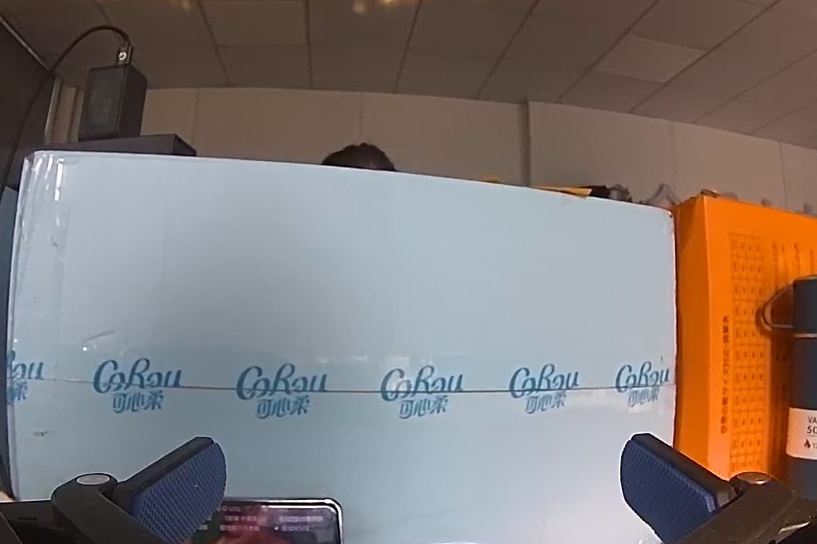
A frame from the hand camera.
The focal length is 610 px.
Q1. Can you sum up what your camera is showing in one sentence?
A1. A large light blue box with repeated blue branding fills most of the view, with an orange box and a dark bottle to its right and two gripper fingers in front.

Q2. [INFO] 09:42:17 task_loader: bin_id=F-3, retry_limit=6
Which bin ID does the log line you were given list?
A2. The log line lists bin ID F-3.

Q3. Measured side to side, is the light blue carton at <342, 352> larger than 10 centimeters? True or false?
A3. True

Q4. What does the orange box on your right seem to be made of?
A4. It seems to be made of cardboard.

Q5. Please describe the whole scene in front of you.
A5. A big pale blue box stands directly ahead, with the top of someone's dark-haired head just showing above it. An orange box and a dark bottle are on the right, a black device with a cable is at the upper left, and a lit phone screen shows at the bottom. The setting is indoors, with a tiled ceiling and pale walls behind.

